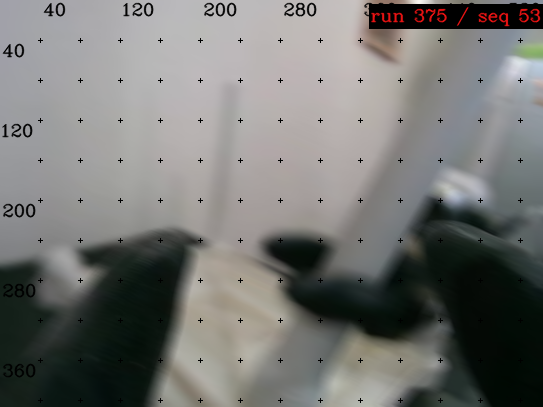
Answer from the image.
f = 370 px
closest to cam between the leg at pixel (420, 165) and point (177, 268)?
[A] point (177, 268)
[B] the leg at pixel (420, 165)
[A]
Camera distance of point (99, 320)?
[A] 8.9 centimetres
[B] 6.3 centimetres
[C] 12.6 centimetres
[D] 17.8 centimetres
[B]
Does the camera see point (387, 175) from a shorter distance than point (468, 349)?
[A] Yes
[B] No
[B]
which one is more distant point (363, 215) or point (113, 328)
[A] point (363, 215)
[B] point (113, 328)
[A]
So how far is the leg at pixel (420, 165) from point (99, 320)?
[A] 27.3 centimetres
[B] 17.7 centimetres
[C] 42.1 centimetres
[B]
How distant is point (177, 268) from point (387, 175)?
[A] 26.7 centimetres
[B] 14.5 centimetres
[B]
